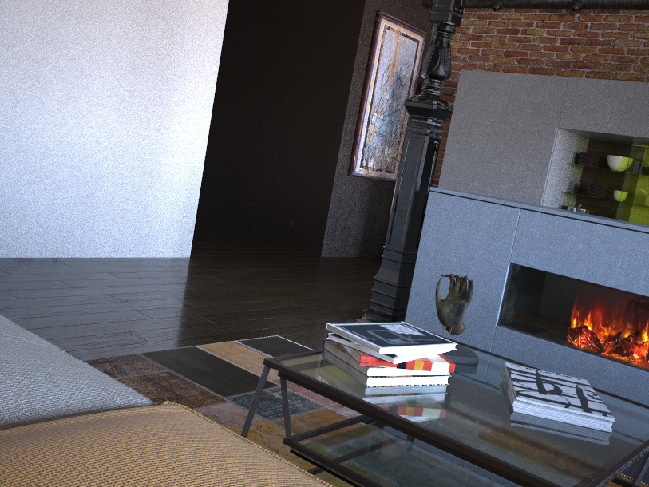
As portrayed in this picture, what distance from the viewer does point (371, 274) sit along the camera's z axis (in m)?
5.90

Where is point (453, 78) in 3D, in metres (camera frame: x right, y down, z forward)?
(1.24, -1.58, 6.80)

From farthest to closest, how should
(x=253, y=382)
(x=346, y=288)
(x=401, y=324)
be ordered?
1. (x=346, y=288)
2. (x=253, y=382)
3. (x=401, y=324)

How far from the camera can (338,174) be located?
6.31 m

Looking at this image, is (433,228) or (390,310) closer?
(433,228)

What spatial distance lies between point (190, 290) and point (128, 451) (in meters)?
3.09

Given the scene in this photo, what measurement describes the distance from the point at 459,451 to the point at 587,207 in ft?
16.7

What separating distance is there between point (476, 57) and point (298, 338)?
4165 mm

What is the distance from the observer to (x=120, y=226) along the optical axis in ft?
15.4

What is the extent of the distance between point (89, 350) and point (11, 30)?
6.86 ft

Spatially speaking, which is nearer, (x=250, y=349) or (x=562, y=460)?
(x=562, y=460)

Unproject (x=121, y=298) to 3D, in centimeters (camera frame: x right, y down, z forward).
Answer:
(-105, 28, 366)

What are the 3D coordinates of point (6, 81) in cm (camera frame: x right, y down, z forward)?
(-175, -89, 392)

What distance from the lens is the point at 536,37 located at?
20.6 feet

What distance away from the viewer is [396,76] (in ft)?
21.5

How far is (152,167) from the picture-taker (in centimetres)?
477

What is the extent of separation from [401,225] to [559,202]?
98.4 inches

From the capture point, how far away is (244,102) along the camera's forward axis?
700 centimetres

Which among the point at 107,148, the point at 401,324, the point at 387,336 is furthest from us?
the point at 107,148

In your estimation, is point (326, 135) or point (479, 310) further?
point (326, 135)

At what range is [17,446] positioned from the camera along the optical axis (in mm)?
1043

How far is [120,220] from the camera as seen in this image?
4.67 m

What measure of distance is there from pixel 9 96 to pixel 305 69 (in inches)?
122
